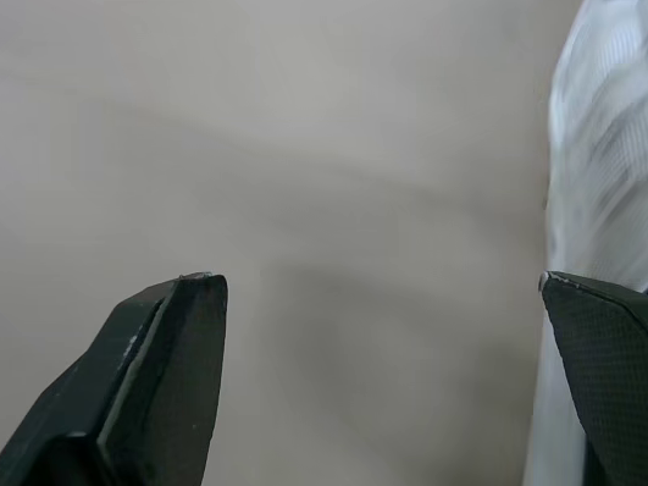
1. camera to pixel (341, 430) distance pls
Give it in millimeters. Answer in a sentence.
The depth is 107 millimeters.
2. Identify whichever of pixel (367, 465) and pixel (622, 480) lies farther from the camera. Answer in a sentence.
That would be pixel (367, 465).
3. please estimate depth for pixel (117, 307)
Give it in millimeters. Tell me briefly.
About 75 millimeters.
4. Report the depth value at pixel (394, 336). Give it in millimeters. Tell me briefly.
About 123 millimeters from the camera.
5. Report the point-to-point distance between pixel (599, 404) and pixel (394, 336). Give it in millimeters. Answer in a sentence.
My estimate is 53 millimeters.
